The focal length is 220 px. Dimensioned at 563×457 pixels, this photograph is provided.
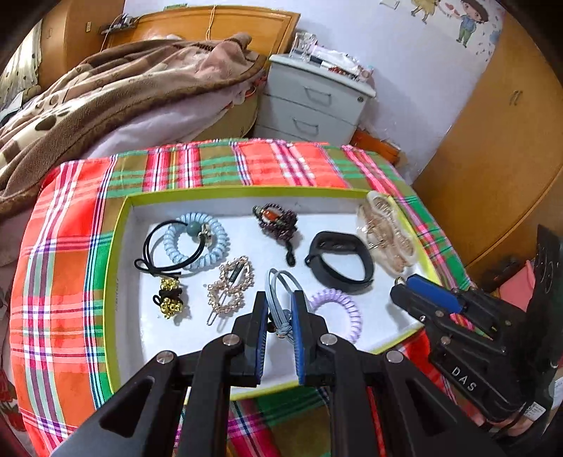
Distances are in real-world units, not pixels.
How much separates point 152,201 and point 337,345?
0.557ft

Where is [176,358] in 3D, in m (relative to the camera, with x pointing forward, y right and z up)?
(0.066, -0.038, -0.044)

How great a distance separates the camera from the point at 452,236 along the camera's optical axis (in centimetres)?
76.7

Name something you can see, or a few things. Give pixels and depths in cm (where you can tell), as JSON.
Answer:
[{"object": "bead bracelet", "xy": [276, 219]}, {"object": "grey hair tie", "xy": [274, 300]}, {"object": "blue coil tie", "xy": [197, 241]}, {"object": "rhinestone clip", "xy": [231, 285], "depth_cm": 15.7}, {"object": "wooden wardrobe", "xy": [493, 140]}]

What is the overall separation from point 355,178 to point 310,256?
181mm

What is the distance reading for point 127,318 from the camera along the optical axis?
0.117 metres

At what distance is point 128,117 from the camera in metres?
0.289

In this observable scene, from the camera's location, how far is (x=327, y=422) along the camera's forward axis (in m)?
0.112

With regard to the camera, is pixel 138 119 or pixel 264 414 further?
pixel 138 119

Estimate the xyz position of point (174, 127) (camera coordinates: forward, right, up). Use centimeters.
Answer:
(38.5, -22.6, 25.0)

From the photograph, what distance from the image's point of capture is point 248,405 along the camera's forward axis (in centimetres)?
11.2

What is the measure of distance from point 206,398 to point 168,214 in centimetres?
15.9

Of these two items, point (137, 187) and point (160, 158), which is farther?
point (160, 158)

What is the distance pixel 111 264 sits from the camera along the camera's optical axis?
0.370ft

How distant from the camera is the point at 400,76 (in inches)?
31.02

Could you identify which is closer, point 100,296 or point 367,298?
point 100,296

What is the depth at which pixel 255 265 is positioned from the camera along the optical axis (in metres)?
0.173

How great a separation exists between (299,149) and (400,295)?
0.236 m
